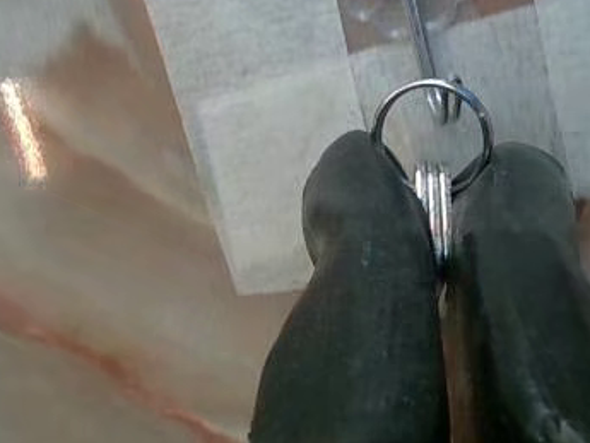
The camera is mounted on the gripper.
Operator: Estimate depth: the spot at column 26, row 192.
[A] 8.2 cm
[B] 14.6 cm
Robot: [B] 14.6 cm
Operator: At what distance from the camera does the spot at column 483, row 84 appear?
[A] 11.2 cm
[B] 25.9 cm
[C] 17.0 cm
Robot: [A] 11.2 cm
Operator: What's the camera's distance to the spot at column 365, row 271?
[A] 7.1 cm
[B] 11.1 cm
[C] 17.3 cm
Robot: [A] 7.1 cm
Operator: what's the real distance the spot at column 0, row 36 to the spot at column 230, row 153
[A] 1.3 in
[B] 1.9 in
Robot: [B] 1.9 in
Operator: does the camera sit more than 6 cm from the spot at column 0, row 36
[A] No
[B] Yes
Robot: [B] Yes
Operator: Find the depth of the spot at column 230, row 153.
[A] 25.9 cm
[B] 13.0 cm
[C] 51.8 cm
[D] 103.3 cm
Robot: [B] 13.0 cm
